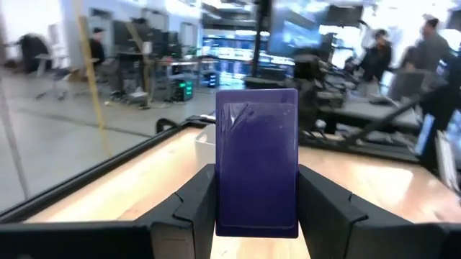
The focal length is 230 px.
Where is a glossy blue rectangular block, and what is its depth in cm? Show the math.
Location: (256, 112)
Edge pixels: (256, 90), (256, 237)
Size in pixels = 237 - 90 = 147 px
Real size ≈ 5.8 cm
Distance from the camera = focal length * real size / size in pixels = 230 * 5.8 / 147 = 9.1 cm
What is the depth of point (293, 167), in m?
0.090
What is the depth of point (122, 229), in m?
0.035
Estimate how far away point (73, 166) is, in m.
2.089
